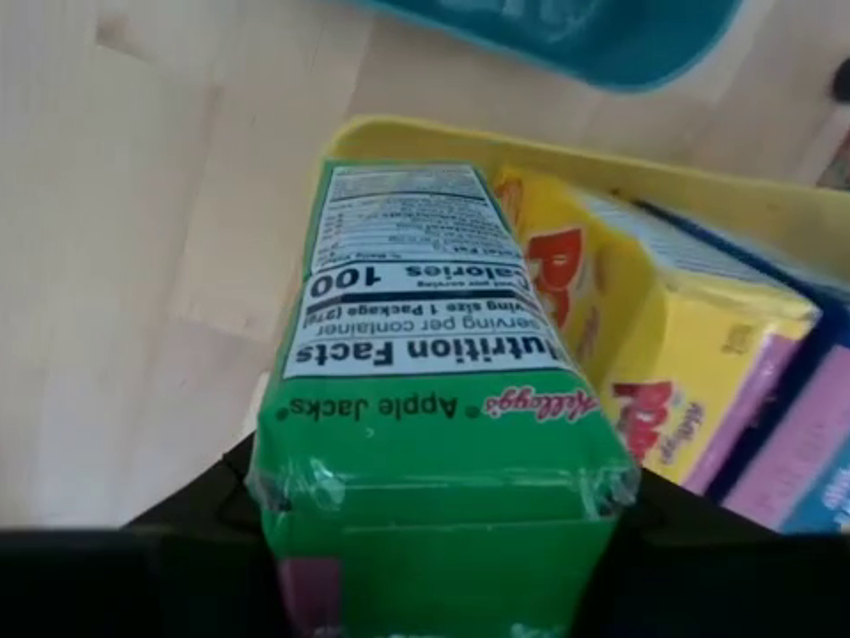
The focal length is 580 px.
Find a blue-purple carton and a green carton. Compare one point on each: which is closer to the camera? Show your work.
Blue-purple carton: pixel (838, 435), depth ≈ 13.7 cm
Green carton: pixel (434, 380), depth ≈ 6.6 cm
Comparison: 6.6 < 13.7
Closer: green carton
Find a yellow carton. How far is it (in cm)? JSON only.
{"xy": [625, 362], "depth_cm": 13.1}
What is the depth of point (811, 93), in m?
0.229
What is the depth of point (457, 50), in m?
0.215
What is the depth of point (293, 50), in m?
0.212
